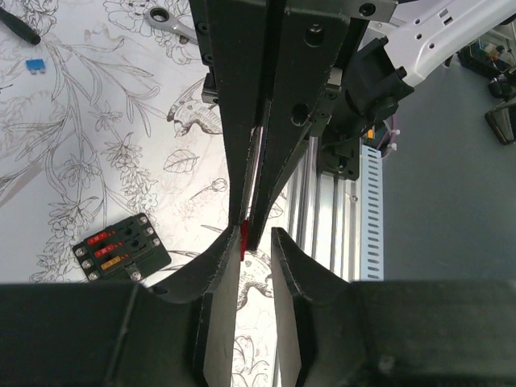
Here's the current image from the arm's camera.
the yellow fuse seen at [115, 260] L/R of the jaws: Left.
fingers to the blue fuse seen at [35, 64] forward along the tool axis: 30 cm.
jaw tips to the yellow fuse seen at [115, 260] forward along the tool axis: 8 cm.
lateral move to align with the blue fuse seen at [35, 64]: 28 cm left.
